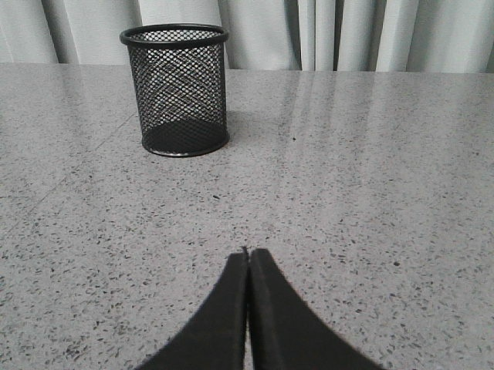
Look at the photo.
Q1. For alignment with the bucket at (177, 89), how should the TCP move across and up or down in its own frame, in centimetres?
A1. 5.7 cm left, then 2.9 cm up.

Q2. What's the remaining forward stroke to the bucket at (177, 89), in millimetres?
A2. 221 mm.

